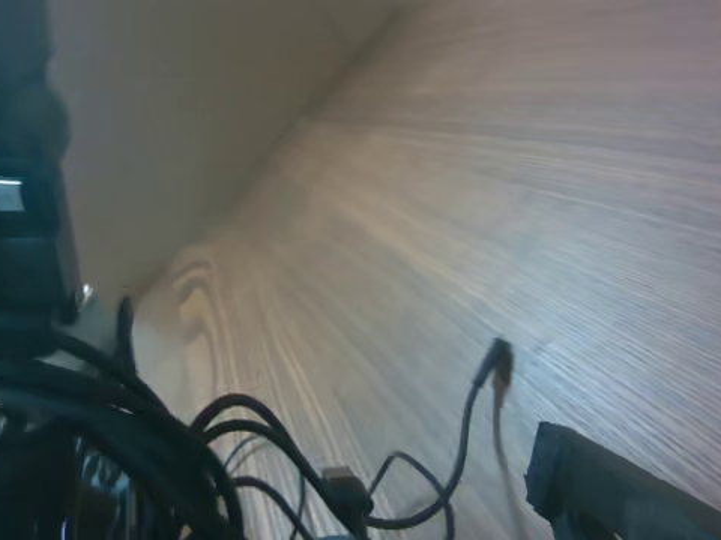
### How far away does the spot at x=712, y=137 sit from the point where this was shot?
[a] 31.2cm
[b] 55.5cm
[a] 31.2cm

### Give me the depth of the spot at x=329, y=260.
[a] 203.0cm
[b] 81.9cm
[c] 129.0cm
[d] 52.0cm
[d] 52.0cm

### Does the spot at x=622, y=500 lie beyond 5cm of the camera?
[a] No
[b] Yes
[b] Yes

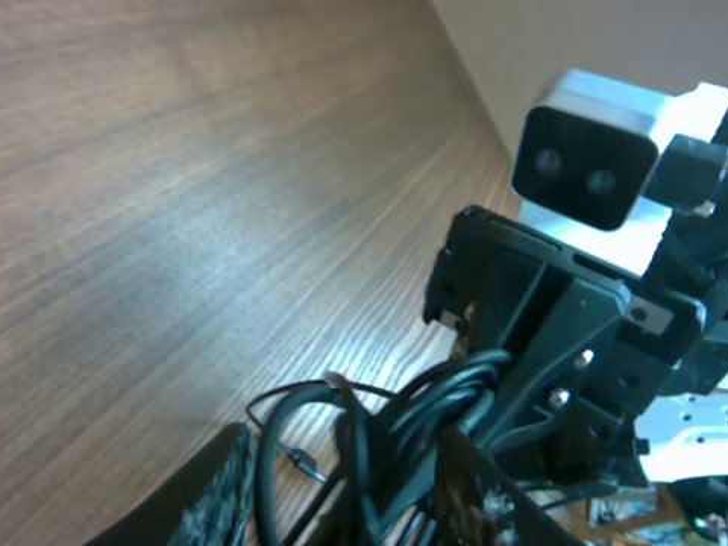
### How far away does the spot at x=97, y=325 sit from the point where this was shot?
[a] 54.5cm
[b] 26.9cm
[b] 26.9cm

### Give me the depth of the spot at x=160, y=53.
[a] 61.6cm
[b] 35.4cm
[b] 35.4cm

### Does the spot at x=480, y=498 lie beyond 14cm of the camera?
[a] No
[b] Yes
[a] No

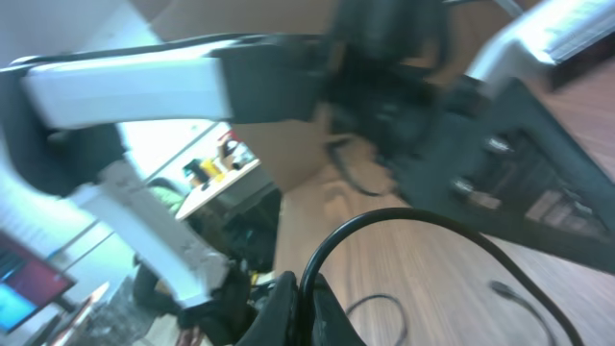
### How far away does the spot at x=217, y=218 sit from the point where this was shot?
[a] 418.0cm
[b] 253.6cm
[b] 253.6cm

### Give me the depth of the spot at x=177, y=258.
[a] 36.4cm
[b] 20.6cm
[a] 36.4cm

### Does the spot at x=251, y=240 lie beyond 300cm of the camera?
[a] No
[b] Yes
[a] No

